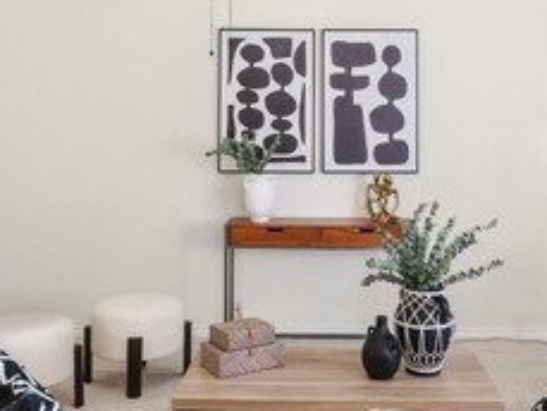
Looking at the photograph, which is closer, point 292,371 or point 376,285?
point 292,371

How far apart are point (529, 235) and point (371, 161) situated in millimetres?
1086

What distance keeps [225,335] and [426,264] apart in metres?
0.77

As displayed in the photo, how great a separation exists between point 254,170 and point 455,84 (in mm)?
1352

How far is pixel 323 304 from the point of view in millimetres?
4858

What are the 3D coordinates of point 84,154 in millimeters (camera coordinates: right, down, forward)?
(-1160, -330, 4837)

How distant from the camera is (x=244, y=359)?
111 inches

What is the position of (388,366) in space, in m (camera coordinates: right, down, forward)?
(0.41, 0.56, 2.71)

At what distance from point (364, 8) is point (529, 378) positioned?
235cm

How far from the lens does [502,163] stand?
15.3ft

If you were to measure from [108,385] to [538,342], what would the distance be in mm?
2558

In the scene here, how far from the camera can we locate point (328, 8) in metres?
4.66

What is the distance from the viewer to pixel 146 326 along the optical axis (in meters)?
3.91

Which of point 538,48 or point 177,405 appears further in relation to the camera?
point 538,48

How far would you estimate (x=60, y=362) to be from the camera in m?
3.78

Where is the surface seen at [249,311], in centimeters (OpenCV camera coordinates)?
(-14, 65, 490)

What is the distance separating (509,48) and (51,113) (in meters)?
2.87

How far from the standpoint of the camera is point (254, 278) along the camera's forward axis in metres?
4.89

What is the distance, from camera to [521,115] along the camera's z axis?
465 centimetres

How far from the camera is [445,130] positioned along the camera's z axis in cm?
467

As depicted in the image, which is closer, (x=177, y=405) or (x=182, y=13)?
(x=177, y=405)
